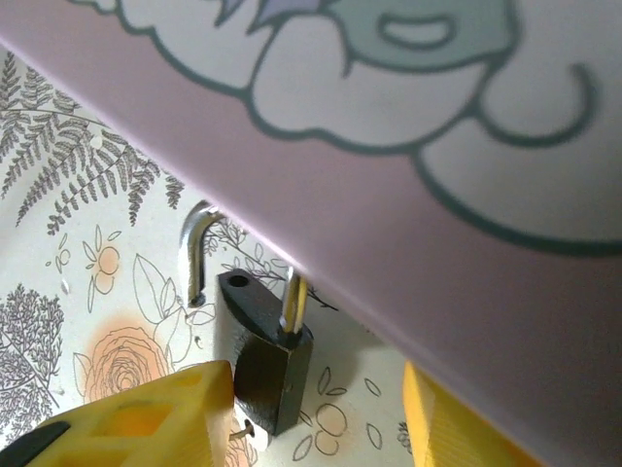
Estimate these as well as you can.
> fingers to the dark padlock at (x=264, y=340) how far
around 1.9 centimetres
